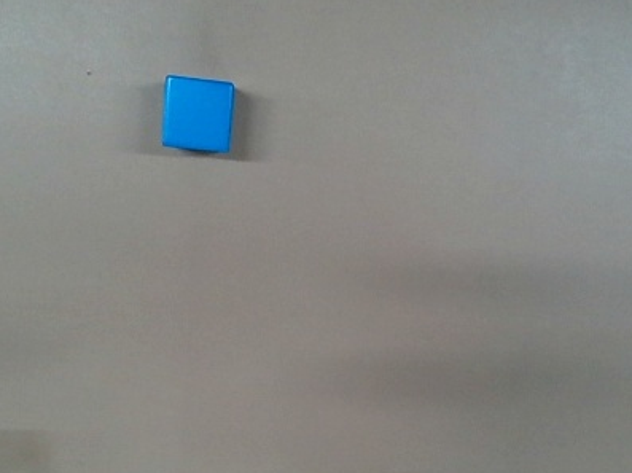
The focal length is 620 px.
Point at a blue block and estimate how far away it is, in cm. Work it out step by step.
Pixel: (199, 104)
Endpoints: (193, 150), (201, 79)
Span in the image = sqrt((201 - 193)**2 + (150 - 79)**2) = 71 px
Actual span ~ 5.0 cm
Depth = focal length * actual span / span in the image = 620 * 5.0 / 71 = 43.7 cm
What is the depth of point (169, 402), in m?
0.559
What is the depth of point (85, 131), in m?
0.490
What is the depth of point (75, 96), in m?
0.482
